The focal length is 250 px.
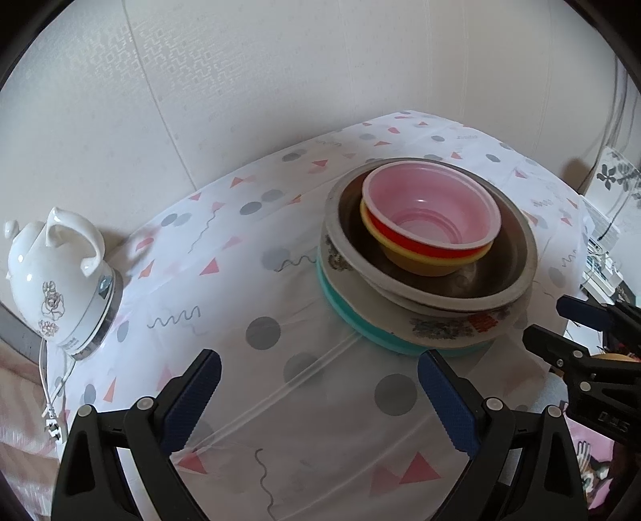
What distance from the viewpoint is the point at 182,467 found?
0.417 ft

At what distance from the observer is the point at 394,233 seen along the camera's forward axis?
0.153 m

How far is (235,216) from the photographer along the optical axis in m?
0.282

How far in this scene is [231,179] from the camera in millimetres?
345

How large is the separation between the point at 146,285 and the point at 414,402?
0.290 m

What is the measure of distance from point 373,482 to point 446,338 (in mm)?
103

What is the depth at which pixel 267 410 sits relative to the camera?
0.152m

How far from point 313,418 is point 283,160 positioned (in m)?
0.355

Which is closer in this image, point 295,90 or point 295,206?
point 295,206

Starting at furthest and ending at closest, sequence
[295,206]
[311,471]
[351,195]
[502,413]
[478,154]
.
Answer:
[478,154] > [295,206] > [351,195] > [311,471] > [502,413]

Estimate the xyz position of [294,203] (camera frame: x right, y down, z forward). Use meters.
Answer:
(-0.028, -0.092, 0.279)

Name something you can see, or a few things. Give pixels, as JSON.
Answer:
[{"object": "white kettle", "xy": [60, 281]}]

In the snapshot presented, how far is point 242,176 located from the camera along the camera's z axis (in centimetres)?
34.5

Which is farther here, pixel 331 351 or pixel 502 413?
pixel 331 351

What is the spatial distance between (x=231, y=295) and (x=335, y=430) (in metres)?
0.143

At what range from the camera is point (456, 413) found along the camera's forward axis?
68 mm

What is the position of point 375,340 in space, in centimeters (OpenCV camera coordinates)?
(3.9, 4.0, 16.2)

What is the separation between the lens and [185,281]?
230mm
